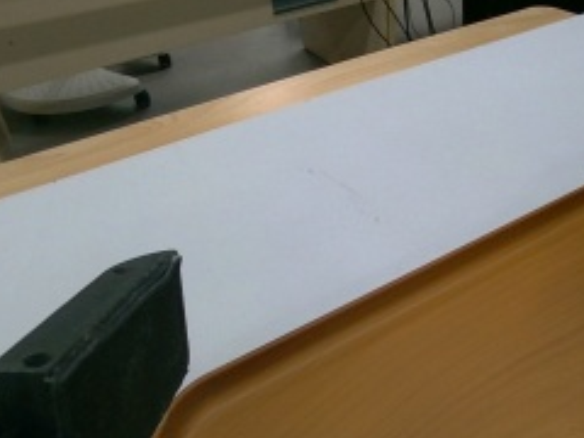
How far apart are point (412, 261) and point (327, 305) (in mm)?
54

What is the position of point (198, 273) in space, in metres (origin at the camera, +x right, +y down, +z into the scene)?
(-0.050, 0.030, 0.295)

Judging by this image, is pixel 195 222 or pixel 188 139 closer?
pixel 195 222

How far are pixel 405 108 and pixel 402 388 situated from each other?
26.1 centimetres

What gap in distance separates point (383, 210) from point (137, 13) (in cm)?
121.8

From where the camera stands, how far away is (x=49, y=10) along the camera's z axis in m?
1.266

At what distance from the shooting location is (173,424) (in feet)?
0.694

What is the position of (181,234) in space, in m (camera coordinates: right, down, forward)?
(-0.065, 0.010, 0.325)

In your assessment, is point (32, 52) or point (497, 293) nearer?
point (497, 293)

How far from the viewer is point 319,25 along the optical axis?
1.987 m

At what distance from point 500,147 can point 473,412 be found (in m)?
0.215

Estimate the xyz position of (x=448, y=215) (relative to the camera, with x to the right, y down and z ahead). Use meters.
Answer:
(0.094, -0.002, 0.306)

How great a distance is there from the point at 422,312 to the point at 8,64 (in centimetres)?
131.5

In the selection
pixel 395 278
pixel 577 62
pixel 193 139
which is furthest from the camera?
pixel 577 62

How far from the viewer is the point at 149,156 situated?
1.320ft

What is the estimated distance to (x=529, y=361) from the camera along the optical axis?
217 millimetres

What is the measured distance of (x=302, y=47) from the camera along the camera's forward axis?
2.169 metres

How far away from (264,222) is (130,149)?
7.12 inches

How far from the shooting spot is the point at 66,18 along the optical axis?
1289 mm

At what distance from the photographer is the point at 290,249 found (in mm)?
301

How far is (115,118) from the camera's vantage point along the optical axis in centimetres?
183.1

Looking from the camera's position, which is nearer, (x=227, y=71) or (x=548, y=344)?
(x=548, y=344)

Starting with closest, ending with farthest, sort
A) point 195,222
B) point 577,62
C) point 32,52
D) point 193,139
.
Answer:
point 195,222 < point 193,139 < point 577,62 < point 32,52
